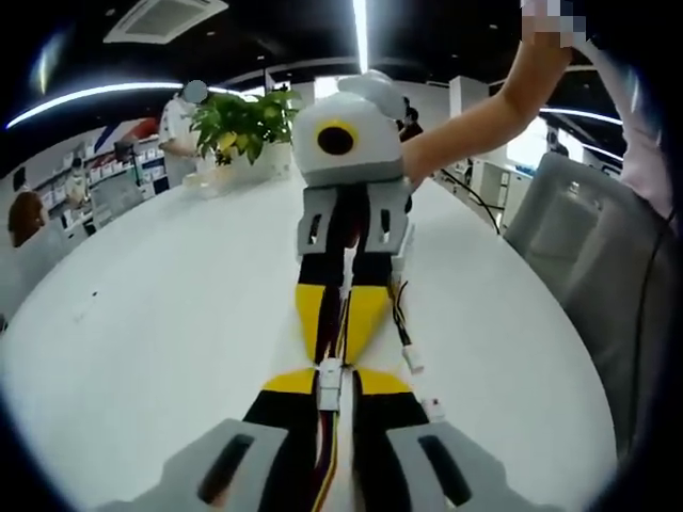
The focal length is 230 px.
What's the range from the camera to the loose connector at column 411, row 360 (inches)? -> 5.1
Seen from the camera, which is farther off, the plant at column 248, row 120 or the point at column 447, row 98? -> point at column 447, row 98
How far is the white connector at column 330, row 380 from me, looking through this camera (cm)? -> 10.8
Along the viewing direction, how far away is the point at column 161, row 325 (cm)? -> 15.1
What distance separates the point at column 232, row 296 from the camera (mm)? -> 190
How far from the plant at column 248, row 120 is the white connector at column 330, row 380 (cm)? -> 64.3
